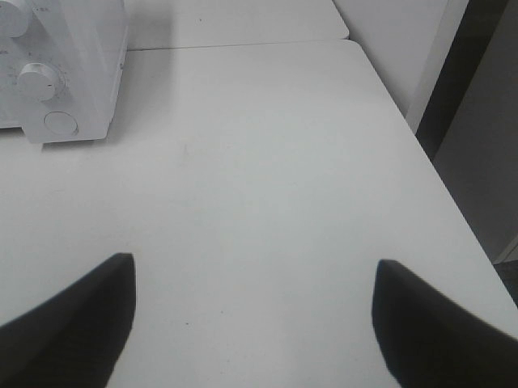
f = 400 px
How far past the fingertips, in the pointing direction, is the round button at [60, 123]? 38 centimeters
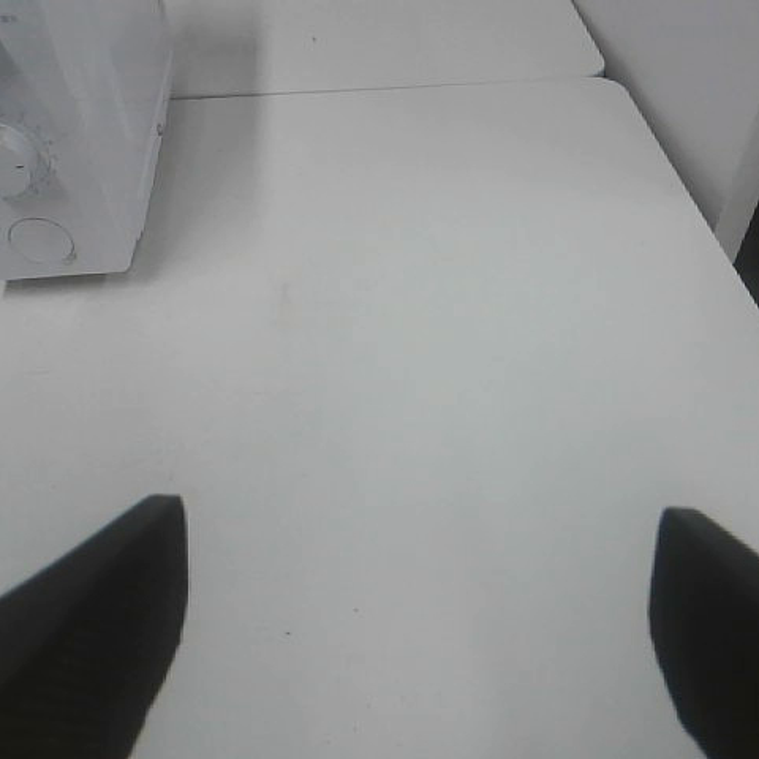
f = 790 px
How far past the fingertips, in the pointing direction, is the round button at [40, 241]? 38 centimeters
